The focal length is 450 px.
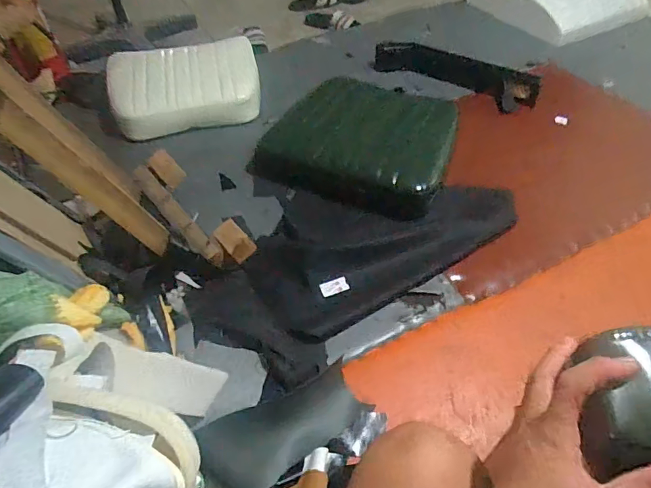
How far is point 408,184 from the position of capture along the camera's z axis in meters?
1.088

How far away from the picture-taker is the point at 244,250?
90.1 centimetres

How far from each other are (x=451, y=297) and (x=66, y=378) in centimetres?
72.3

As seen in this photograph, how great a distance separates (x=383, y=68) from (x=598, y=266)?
3.260 ft

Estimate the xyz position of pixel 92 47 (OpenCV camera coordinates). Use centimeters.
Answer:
(-120.9, -101.8, 233.9)

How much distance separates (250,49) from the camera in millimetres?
1616

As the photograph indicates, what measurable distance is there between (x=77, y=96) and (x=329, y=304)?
61.62 inches

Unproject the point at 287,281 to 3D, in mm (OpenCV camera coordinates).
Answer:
(-82, 81, 978)

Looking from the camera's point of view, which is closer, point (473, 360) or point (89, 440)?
point (89, 440)

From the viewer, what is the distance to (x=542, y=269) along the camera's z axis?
997 millimetres

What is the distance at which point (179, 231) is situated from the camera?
929mm

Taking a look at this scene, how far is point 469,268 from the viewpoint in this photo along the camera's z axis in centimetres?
99.7

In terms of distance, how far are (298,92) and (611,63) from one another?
1.277 meters

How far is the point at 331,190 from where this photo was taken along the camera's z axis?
116.2 centimetres

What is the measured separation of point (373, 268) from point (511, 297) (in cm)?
30.2

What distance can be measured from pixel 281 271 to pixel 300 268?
0.152 feet

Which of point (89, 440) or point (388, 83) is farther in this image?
point (388, 83)

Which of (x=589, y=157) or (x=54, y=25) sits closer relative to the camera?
(x=589, y=157)

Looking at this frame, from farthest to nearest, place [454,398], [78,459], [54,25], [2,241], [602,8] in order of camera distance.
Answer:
[54,25], [602,8], [454,398], [2,241], [78,459]

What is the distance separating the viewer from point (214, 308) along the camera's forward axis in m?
0.861

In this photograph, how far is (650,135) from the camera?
129.6 centimetres

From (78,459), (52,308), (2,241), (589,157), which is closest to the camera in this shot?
(78,459)

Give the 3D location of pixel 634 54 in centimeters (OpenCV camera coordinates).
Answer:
(120.4, -73.6, 175.5)
